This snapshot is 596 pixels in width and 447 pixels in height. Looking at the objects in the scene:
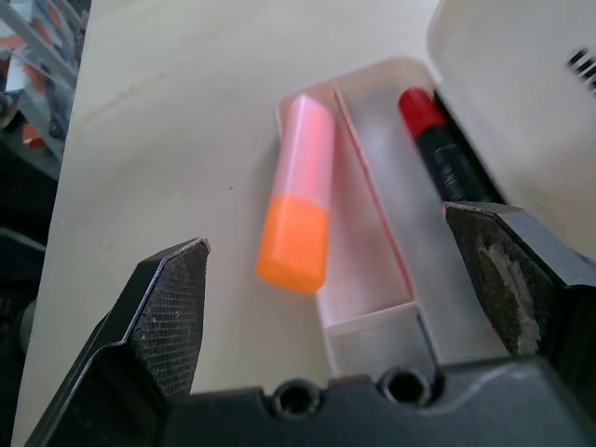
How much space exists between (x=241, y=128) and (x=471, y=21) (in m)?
0.134

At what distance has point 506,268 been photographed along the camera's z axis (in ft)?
0.246

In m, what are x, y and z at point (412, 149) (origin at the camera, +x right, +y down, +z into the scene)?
(0.060, -0.037, 0.185)

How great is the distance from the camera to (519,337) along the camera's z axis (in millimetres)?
73

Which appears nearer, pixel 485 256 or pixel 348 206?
pixel 485 256

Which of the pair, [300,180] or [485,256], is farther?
[300,180]

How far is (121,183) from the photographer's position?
22.6 cm

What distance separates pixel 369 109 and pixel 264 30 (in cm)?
12.3

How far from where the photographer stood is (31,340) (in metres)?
0.188

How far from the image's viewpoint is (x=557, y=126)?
0.446ft

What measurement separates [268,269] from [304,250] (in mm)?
15

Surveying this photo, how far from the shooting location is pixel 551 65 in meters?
0.139

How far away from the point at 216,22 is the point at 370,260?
0.238m

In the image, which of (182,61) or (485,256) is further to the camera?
(182,61)

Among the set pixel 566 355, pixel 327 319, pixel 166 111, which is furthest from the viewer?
pixel 166 111

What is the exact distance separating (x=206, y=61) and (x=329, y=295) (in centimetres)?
20.3

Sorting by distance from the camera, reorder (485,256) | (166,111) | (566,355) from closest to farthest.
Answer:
(566,355) → (485,256) → (166,111)

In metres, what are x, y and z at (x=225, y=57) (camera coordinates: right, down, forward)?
(-0.049, -0.121, 0.267)

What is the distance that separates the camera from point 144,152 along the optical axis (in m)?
0.236

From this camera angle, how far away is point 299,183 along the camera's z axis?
0.498ft

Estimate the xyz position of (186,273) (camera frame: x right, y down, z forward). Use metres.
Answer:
(-0.025, 0.012, 0.087)

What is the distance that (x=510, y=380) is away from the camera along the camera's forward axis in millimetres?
45

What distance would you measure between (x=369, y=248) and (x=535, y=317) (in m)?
0.100
